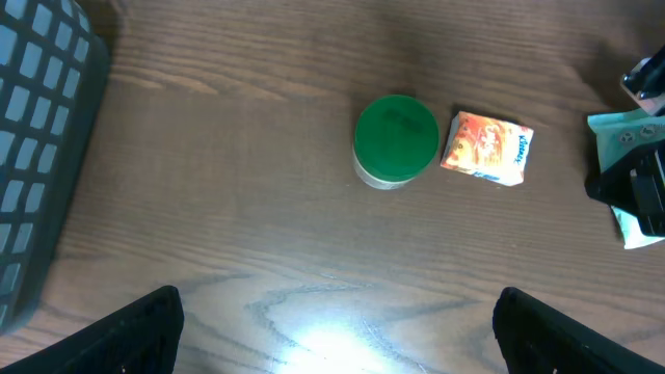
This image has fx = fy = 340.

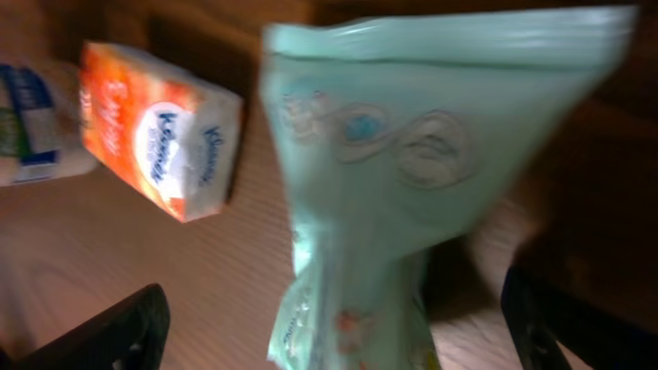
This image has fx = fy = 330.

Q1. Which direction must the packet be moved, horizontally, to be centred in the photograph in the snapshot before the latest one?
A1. left

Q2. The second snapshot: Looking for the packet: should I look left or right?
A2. left

